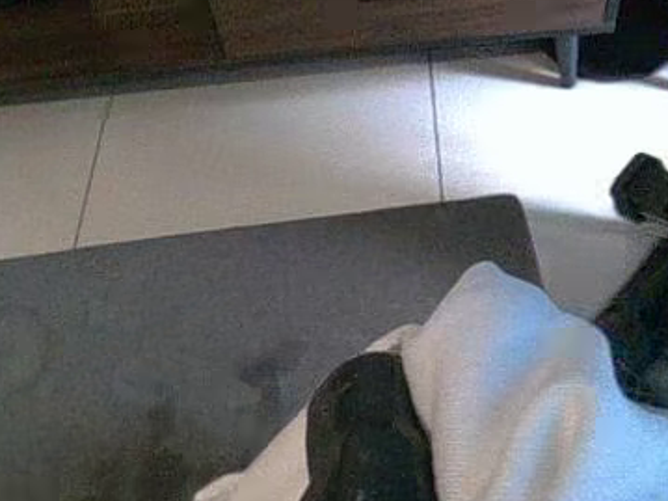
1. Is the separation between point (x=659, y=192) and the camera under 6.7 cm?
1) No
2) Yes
1)
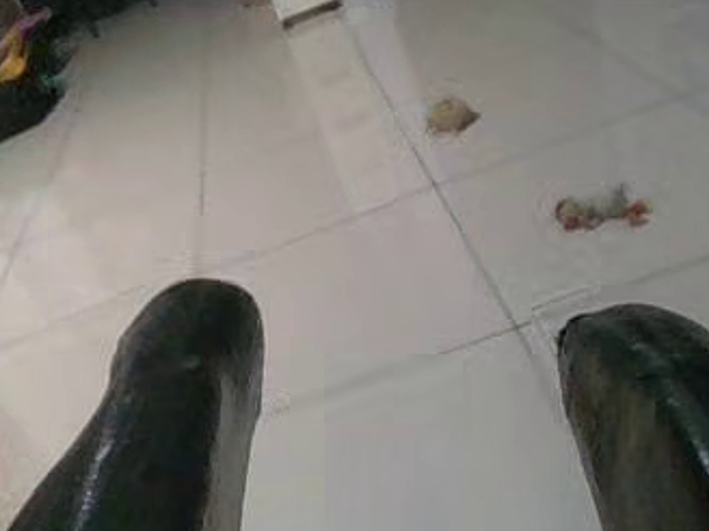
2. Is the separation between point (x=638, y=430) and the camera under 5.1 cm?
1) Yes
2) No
2)
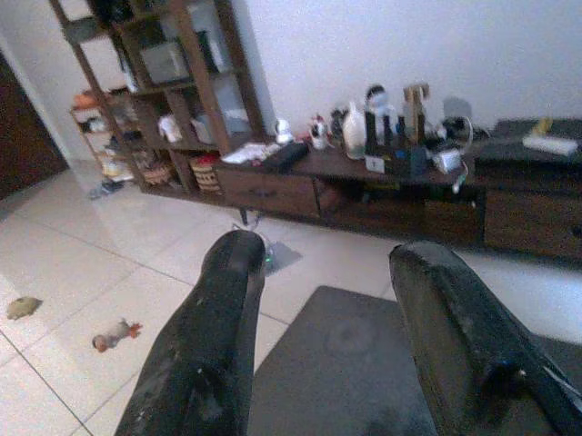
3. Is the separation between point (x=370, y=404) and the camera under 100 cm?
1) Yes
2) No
1)
